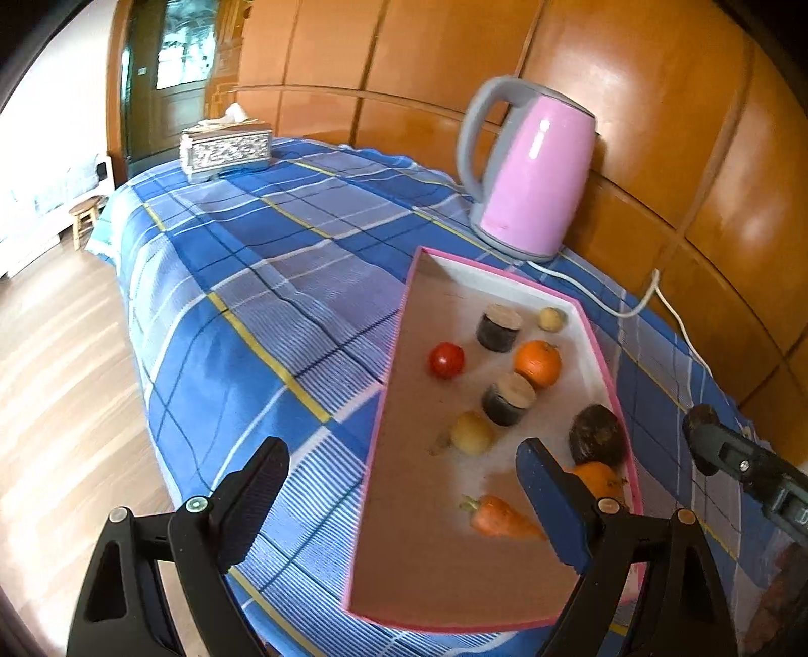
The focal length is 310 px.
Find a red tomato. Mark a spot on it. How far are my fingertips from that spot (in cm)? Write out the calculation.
Where the fingertips would meet: at (400, 433), depth ≈ 13.1 cm
Red tomato: at (447, 359), depth ≈ 20.7 cm
Forward = object depth − fingertip depth = 20.7 − 13.1 = 7.6 cm
Right of the fingertips ≈ 3.1 cm
Down from the fingertips ≈ -3.0 cm
Straight-line distance = √(forward² + right² + down²) = √(7.6² + 3.1² + (-3.0)²) = 8.7 cm
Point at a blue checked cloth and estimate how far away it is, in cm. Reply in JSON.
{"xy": [262, 286], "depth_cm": 24.5}
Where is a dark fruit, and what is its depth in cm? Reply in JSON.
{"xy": [596, 434], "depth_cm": 18.2}
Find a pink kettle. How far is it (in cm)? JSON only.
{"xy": [528, 192], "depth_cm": 32.7}
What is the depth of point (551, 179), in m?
0.31
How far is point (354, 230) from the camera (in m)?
0.35
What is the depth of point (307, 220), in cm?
35.0
